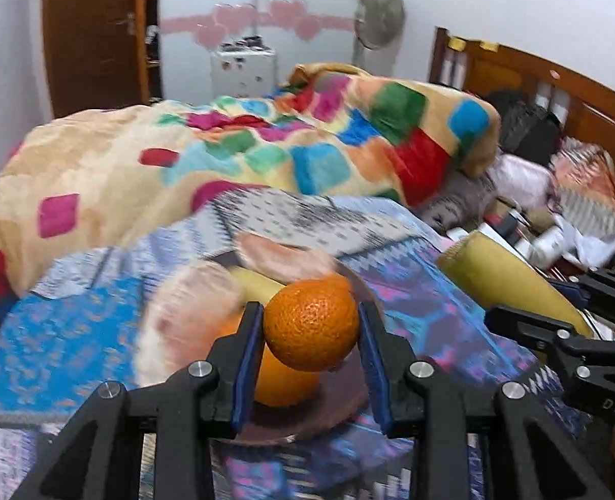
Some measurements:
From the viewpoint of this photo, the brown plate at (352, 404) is 0.184m away.
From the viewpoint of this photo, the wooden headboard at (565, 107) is 0.833m away.
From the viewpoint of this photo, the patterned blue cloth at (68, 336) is 0.225m away.
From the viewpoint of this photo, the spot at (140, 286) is 0.283m away.
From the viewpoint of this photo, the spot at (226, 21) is 1.503m away.
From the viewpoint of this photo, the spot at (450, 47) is 1.232m away.
